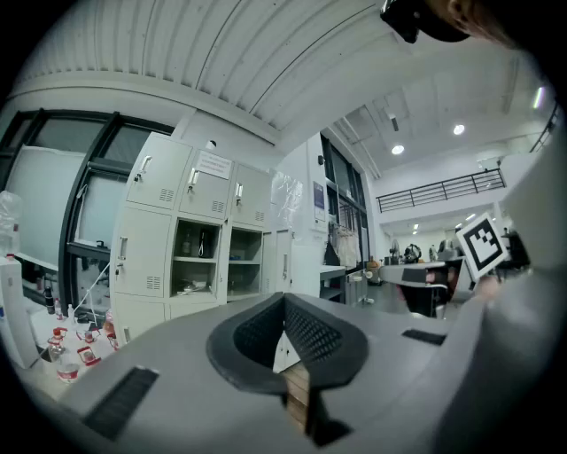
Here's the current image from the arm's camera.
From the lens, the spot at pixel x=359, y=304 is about 1.89 m away.
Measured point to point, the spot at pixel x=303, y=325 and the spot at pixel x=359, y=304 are 2.54 m apart.
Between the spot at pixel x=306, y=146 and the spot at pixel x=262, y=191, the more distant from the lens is the spot at pixel x=306, y=146.
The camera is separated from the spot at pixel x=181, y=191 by 0.63 m.
